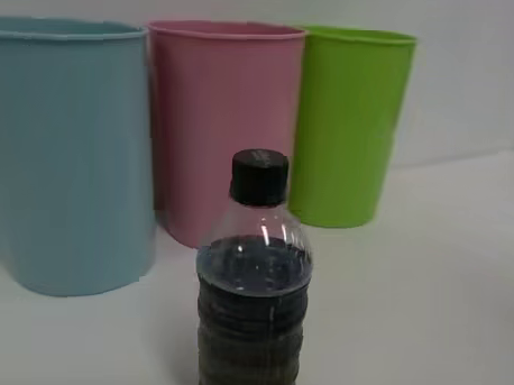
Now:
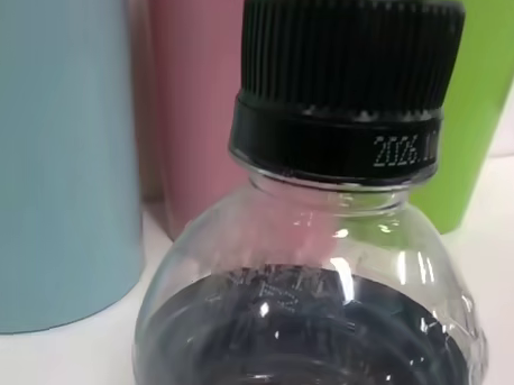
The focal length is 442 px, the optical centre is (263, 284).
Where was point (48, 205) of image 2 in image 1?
[108, 214]
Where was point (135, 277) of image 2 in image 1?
[152, 260]
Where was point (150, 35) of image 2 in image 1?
[159, 104]
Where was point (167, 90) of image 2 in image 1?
[171, 138]
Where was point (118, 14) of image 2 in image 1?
[146, 101]
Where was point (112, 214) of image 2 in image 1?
[141, 219]
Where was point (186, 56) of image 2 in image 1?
[184, 119]
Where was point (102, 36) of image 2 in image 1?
[139, 116]
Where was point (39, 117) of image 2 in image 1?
[106, 164]
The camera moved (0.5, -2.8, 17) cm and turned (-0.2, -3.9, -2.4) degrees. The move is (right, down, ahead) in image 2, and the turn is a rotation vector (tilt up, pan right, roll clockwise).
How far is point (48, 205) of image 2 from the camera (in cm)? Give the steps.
In image 1: (108, 214)
Lens distortion: small
With the camera's turn undone = (108, 214) rotated by (0.2, 3.9, 2.4) degrees = (144, 208)
Parallax in x = 144 - 48 = 96 px
Pixels from centre = 144 - 263 = -119 px
Depth = (focal length × move right - pixels from centre × move ahead) / parallax = (442 × 0.5 - (-119) × 17) / 96 = (221 - (-2023)) / 96 = 2244 / 96 = 23.4 cm
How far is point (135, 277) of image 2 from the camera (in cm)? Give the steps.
In image 1: (152, 260)
Lens distortion: small
With the camera's turn undone = (152, 260) rotated by (0.2, 3.9, 2.4) degrees = (185, 255)
Parallax in x = 185 - 135 = 50 px
Pixels from centre = 185 - 263 = -78 px
Depth = (focal length × move right - pixels from centre × move ahead) / parallax = (442 × 0.5 - (-78) × 17) / 50 = (221 - (-1326)) / 50 = 1547 / 50 = 30.9 cm
